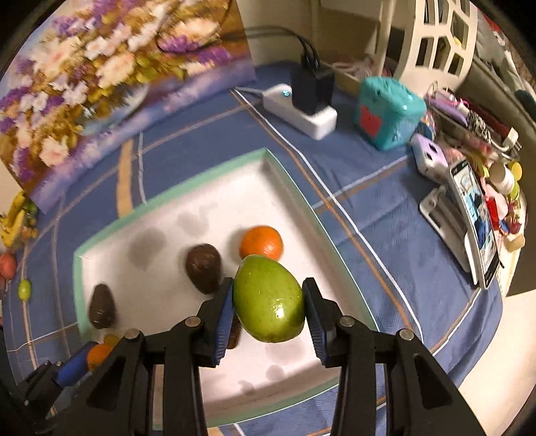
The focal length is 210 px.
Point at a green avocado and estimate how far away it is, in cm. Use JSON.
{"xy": [268, 298], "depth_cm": 9.9}
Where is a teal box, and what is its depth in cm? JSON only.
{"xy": [388, 111], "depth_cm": 18.8}
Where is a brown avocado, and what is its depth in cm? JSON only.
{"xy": [203, 268], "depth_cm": 17.1}
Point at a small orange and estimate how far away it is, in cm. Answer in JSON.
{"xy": [261, 242], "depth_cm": 17.0}
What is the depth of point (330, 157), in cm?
24.0
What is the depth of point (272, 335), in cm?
9.7
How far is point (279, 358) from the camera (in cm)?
15.9
